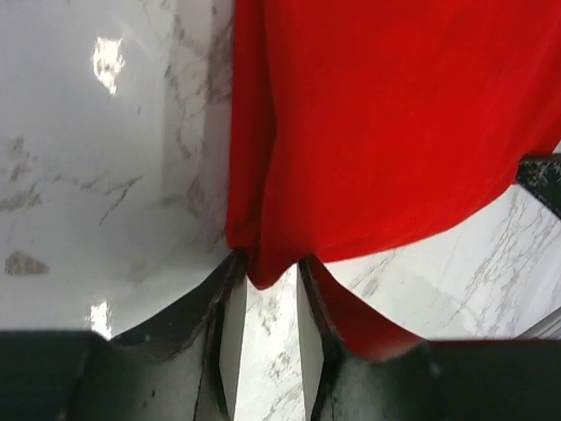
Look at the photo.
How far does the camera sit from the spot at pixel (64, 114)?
9.5cm
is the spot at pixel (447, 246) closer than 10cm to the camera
nope
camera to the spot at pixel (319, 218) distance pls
15.4cm
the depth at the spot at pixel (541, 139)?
24.6cm
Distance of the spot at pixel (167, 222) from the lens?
12.6cm
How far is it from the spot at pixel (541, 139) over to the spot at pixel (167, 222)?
22.6cm
